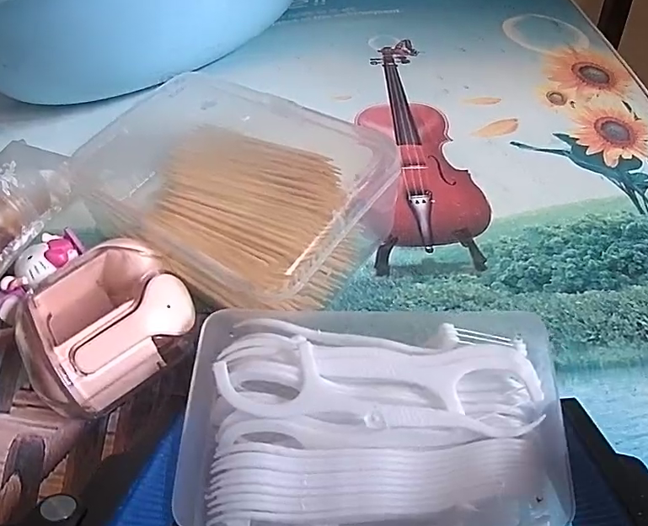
Checking: how far is pixel (x=398, y=252) from my camera right now? Report lengths in cm. approximately 15.4 cm
Between the pink case seen at (x=101, y=333) and the toothpick box seen at (x=244, y=199), what's the distance? Report lengths in cm. approximately 6.5 cm
How far away from the viewer does pixel (x=250, y=172) sit? Report lengths in cm. approximately 16.5 cm
